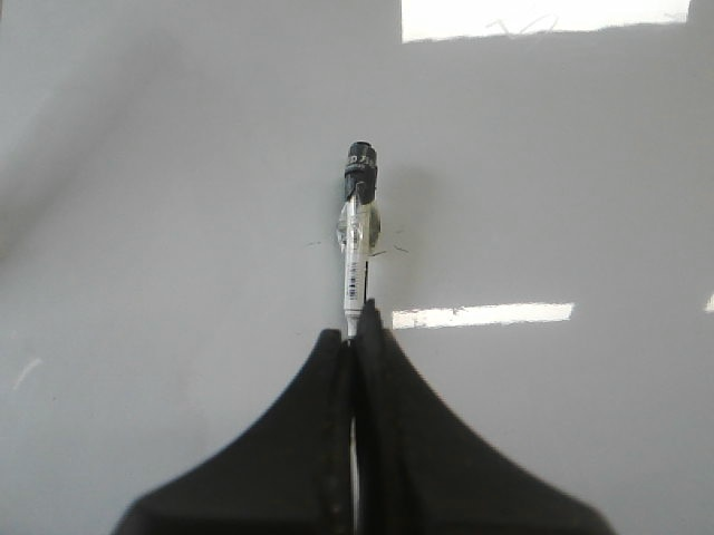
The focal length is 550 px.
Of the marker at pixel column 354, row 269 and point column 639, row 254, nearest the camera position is the marker at pixel column 354, row 269.
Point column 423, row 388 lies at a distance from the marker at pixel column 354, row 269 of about 8.8 inches.
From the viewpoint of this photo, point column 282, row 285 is 14.5 inches away.
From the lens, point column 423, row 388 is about 3.7 inches away.
